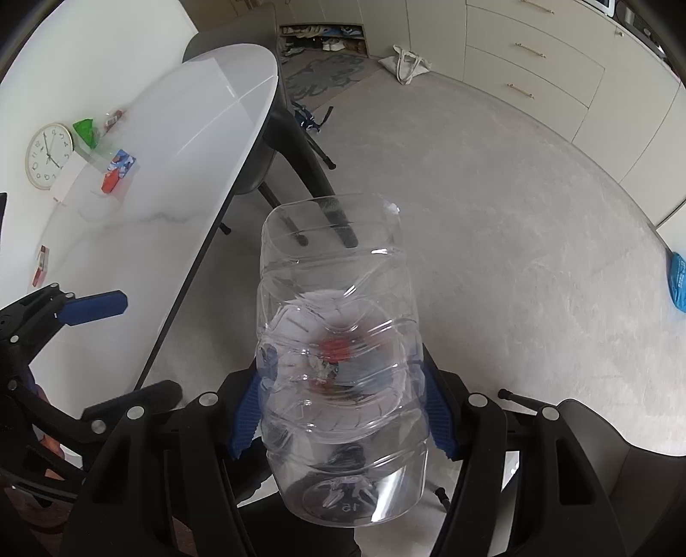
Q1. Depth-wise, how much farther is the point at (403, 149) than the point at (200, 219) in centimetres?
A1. 90.1 cm

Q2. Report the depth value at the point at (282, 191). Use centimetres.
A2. 119.7 cm

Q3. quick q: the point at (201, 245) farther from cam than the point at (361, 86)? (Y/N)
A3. N

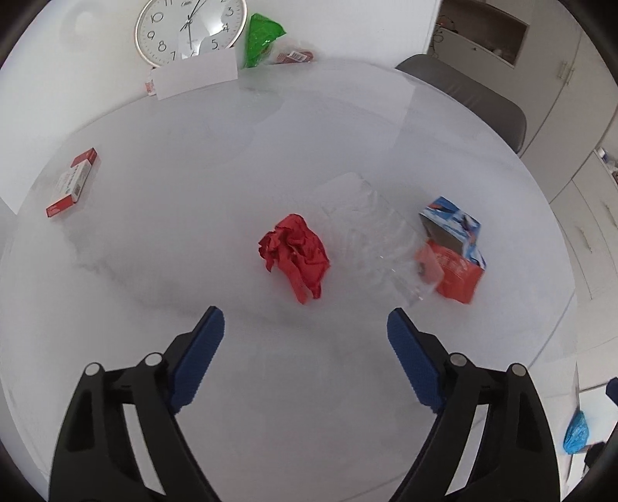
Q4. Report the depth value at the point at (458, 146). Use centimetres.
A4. 34.6 cm

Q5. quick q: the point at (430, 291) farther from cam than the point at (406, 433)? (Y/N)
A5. Y

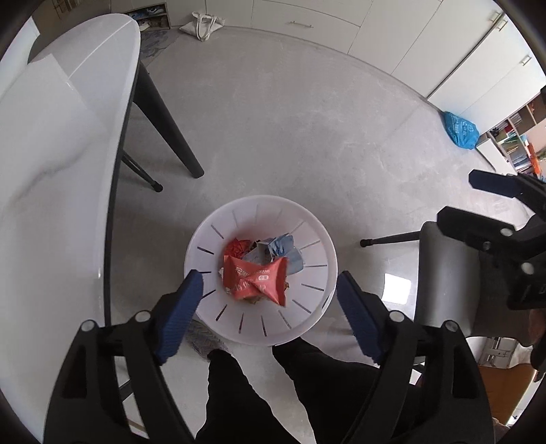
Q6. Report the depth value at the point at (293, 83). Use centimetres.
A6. 106.9 cm

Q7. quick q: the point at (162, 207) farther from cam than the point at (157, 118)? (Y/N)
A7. Y

